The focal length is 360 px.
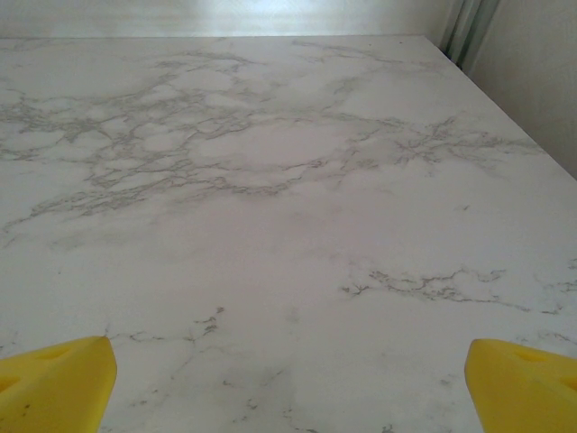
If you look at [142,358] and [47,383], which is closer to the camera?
[47,383]

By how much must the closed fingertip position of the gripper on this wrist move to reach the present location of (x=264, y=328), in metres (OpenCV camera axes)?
(-0.012, 0.017, 0.080)

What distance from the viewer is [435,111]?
32.2 cm

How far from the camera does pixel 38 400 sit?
68 millimetres

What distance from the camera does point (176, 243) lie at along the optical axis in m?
0.205

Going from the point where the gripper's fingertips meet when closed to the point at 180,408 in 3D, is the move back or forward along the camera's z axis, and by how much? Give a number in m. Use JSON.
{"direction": "forward", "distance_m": 0.055}

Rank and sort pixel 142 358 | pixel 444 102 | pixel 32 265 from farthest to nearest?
pixel 444 102, pixel 32 265, pixel 142 358

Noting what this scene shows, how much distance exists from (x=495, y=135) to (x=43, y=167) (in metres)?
0.353

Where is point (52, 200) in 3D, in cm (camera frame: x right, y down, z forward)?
(-14.8, -1.2, 22.2)

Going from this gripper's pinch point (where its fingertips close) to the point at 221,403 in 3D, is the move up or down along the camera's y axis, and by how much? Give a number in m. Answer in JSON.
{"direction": "down", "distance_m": 0.042}

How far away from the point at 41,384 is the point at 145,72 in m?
0.333

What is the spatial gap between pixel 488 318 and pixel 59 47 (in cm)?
45.0

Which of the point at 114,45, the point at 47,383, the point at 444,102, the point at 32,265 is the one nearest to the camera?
the point at 47,383

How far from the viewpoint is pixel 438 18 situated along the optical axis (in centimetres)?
43.3

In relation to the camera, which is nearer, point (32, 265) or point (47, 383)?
point (47, 383)

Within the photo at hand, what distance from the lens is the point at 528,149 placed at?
29.1 cm

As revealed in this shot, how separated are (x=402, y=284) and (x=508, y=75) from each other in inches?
12.64

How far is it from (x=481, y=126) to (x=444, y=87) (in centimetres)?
7.1

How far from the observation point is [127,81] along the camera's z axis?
325 mm

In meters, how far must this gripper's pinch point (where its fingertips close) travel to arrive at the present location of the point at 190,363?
0.086

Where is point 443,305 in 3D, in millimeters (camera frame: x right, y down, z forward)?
(82, 46, 188)

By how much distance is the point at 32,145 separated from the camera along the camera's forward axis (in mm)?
256

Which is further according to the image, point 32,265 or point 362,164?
point 362,164

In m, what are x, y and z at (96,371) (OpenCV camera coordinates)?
(-0.047, 0.037, 0.087)

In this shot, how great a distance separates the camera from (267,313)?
179 millimetres

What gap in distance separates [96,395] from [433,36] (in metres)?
0.508

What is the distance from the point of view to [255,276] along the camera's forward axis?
0.193 metres
